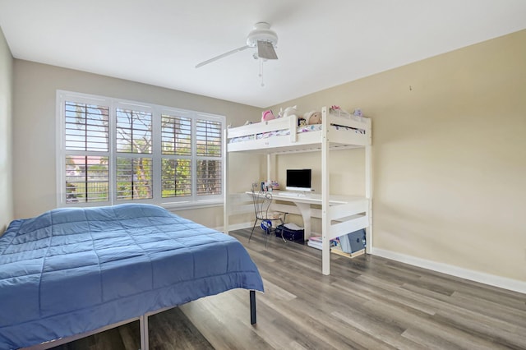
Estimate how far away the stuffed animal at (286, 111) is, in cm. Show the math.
Edges: (278, 114), (296, 110)
Real size ≈ 24.0 cm
Size in the image = sqrt((296 - 278)^2 + (114 - 110)^2) = 18 px
Focal length ≈ 260 px
Depth = focal length * real size / size in the image = 260 * 24.0 / 18 = 346.7 cm
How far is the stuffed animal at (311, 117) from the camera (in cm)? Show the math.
Edges: (304, 117), (321, 117)
Real size ≈ 20.1 cm
Size in the image = 321 - 304 = 17 px
Depth = focal length * real size / size in the image = 260 * 20.1 / 17 = 307.4 cm
